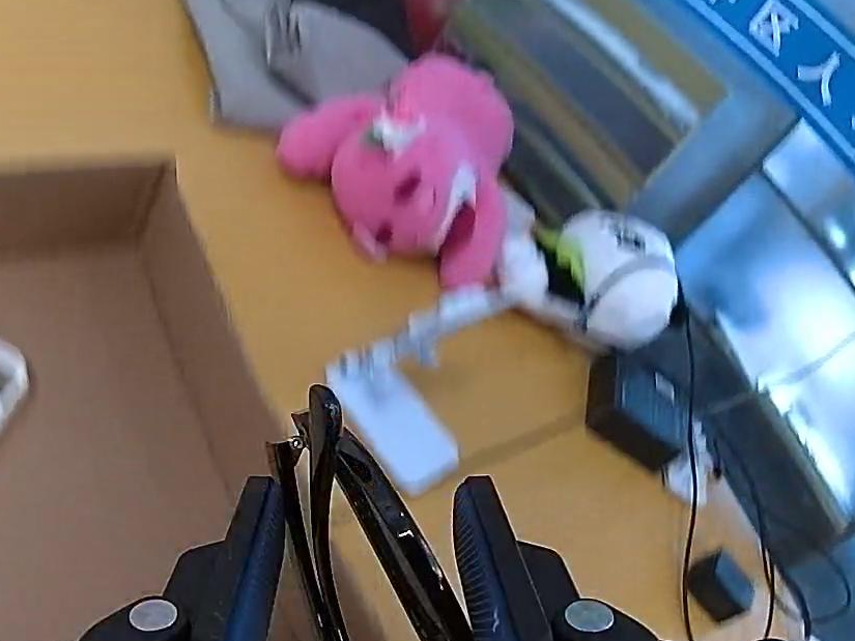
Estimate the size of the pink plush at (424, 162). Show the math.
Physical size: about 20.5 cm
Opposite edges: (359, 95), (502, 243)
Apparent size = sqrt((502 - 359)^2 + (243 - 95)^2) = 206 px
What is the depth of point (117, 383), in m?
0.37
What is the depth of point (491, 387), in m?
0.54
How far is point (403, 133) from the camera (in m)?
0.51
